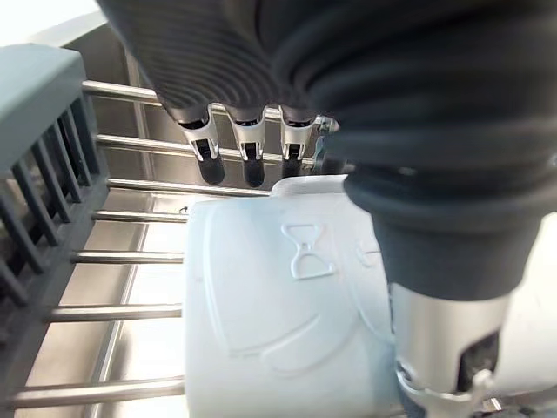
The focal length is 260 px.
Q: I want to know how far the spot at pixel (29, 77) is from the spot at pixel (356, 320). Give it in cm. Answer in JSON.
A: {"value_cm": 17.5}
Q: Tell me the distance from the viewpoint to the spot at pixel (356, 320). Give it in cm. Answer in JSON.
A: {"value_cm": 8.4}
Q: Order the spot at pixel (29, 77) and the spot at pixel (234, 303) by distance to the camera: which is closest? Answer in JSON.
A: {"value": "spot at pixel (234, 303)"}
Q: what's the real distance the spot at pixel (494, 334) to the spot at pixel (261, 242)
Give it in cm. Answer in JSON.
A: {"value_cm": 7.1}
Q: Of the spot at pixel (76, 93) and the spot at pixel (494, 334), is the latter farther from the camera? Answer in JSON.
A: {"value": false}
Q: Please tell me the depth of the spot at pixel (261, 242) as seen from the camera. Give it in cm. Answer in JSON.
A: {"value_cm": 9.7}
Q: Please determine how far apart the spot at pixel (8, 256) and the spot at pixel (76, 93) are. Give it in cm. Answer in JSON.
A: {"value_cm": 9.8}
